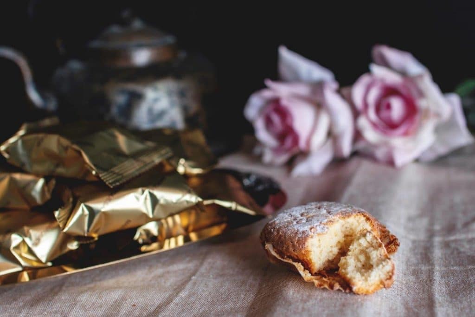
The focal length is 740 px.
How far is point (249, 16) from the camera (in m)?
0.63
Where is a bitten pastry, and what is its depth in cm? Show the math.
Position in the image: (333, 246)
Opposite edges: (264, 227), (394, 264)
Size in the image = sqrt((394 - 264)^2 + (264 - 227)^2) = 135 px
Actual size: about 6.7 cm
Distance = focal length * actual size / size in the image = 740 * 6.7 / 135 = 36.7 cm
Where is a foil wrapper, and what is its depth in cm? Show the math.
Position in the image: (124, 203)
Opposite edges: (55, 216), (192, 191)
Size in the image = sqrt((192 - 55)^2 + (216 - 191)^2) = 139 px
Actual size: about 7.4 cm
Distance = focal length * actual size / size in the image = 740 * 7.4 / 139 = 39.4 cm
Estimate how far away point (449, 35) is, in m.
0.58
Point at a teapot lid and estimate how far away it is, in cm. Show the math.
Position in the image: (132, 45)
Opposite edges: (87, 47), (175, 44)
Size in the image = sqrt((175 - 87)^2 + (47 - 44)^2) = 88 px
Actual size: about 6.4 cm
Distance = focal length * actual size / size in the image = 740 * 6.4 / 88 = 53.8 cm
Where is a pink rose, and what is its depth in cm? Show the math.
Position in the image: (301, 116)
Opposite edges: (280, 47), (318, 172)
Size in the image = sqrt((318 - 280)^2 + (172 - 47)^2) = 131 px
Actual size: about 9.5 cm
Distance = focal length * actual size / size in the image = 740 * 9.5 / 131 = 53.7 cm
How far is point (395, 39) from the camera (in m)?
0.59
